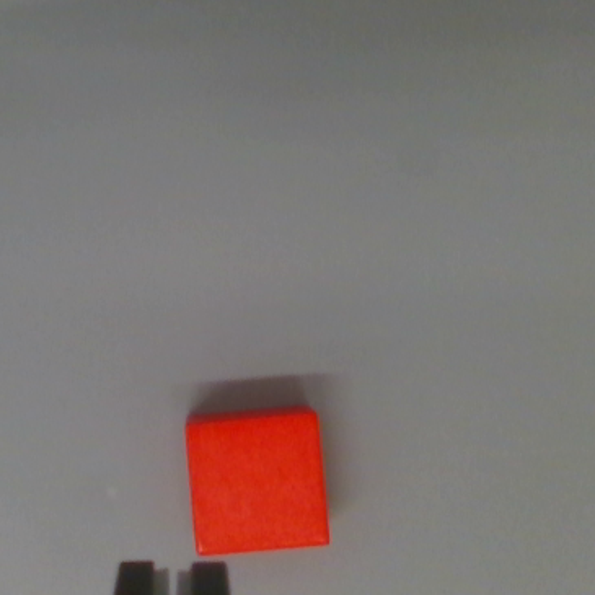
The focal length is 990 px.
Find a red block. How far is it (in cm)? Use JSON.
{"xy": [255, 460], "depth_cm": 33.1}
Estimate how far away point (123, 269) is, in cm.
35.2
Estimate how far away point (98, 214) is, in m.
0.352
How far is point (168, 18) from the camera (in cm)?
35.2
